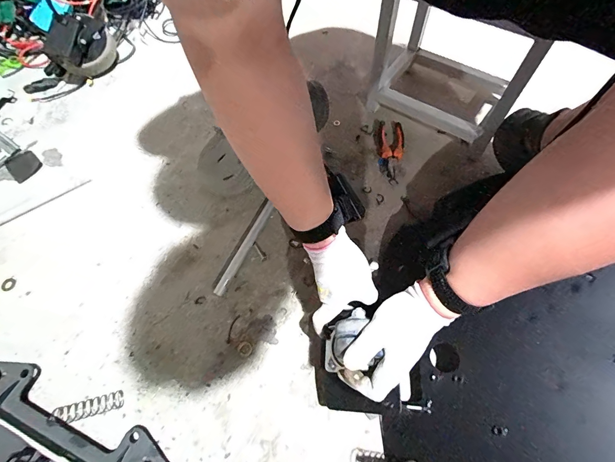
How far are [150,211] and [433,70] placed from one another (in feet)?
2.384

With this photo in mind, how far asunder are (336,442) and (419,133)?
62.5cm

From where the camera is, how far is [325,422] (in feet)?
1.543

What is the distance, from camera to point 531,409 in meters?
0.392

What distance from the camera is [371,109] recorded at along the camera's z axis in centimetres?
75.6

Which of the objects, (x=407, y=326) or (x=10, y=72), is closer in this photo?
(x=407, y=326)

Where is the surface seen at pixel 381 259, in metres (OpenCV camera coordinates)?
(0.134, 0.051, 0.575)

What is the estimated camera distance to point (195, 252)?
60.0 centimetres

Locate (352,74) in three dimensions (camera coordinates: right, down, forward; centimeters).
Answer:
(11.6, -40.8, 82.8)

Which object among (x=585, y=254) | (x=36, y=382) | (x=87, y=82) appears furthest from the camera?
(x=87, y=82)

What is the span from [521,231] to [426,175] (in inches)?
16.24

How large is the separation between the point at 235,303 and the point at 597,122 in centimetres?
50.8

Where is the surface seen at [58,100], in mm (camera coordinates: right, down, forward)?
(-610, -320, 779)

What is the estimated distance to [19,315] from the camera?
547 millimetres

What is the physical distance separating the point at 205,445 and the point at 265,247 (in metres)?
0.318

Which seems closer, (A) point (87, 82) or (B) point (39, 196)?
(B) point (39, 196)

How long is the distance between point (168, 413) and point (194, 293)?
184 mm

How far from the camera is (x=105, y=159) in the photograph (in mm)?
709

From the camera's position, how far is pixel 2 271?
1.904 feet

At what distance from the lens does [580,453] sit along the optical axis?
355 mm

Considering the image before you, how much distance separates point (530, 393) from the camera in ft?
1.310

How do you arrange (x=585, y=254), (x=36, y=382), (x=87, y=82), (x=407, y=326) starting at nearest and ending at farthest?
(x=585, y=254)
(x=407, y=326)
(x=36, y=382)
(x=87, y=82)
